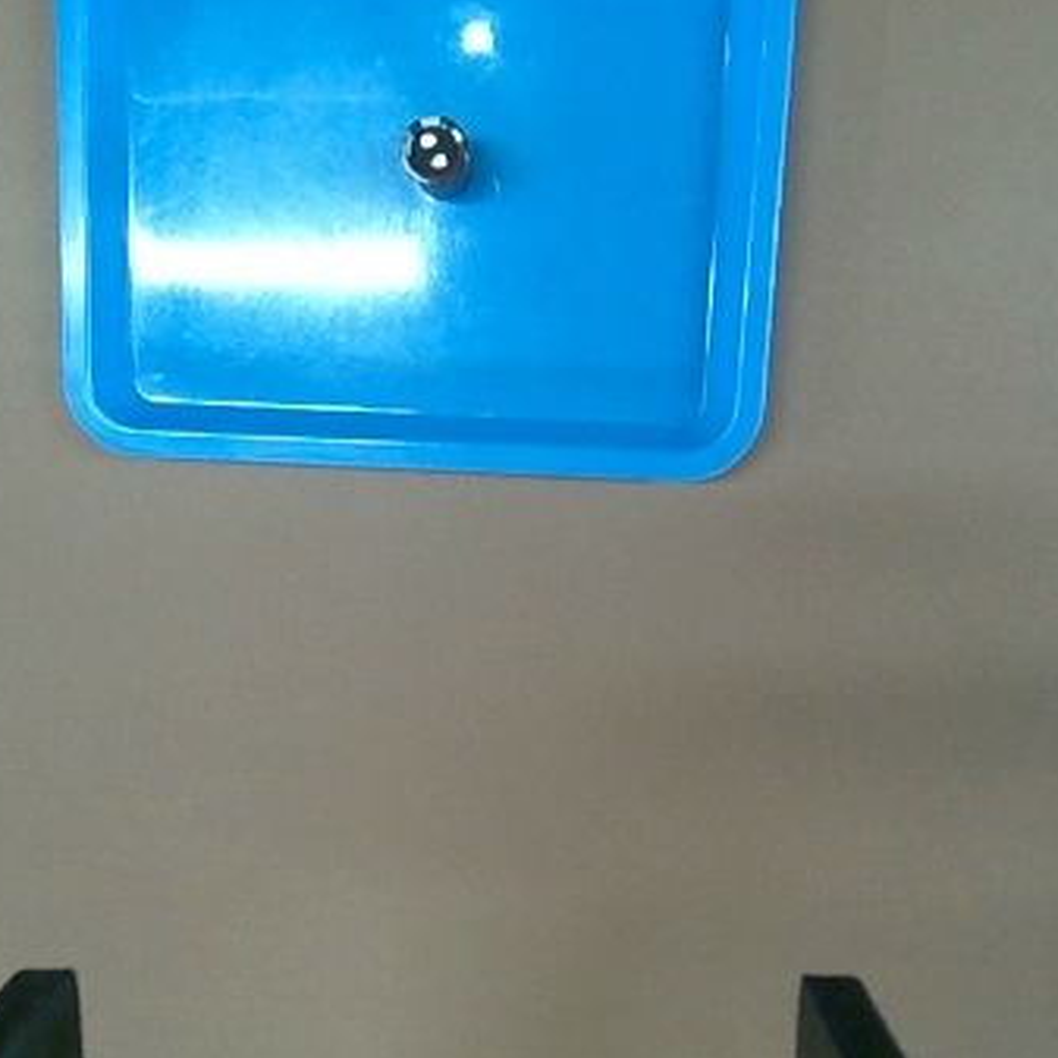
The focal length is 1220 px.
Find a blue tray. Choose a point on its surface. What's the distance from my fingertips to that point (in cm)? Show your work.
Where the fingertips would meet: pixel (439, 1041), depth ≈ 16.4 cm
Blue tray: pixel (277, 299), depth ≈ 59.4 cm
Ahead = object depth - fingertip depth = 59.4 - 16.4 = 43.0 cm
Right of the fingertips ≈ -10.6 cm
Down from the fingertips ≈ -20.0 cm
Distance = √(ahead² + right² + down²) = √(43.0² + (-10.6)² + (-20.0)²) = 48.6 cm
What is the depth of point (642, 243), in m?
0.59
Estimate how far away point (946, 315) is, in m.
0.59
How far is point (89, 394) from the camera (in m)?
0.58
